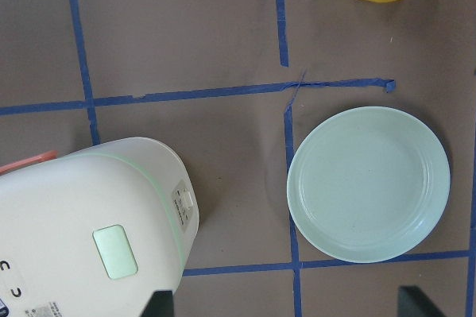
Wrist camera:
To place the pale green button at the orange handle, would a person move it down or up in the picture?
up

To line up with the orange handle, does the gripper go right or left?
left

What's the sideways direction that gets the gripper clear of the pale green button?
right

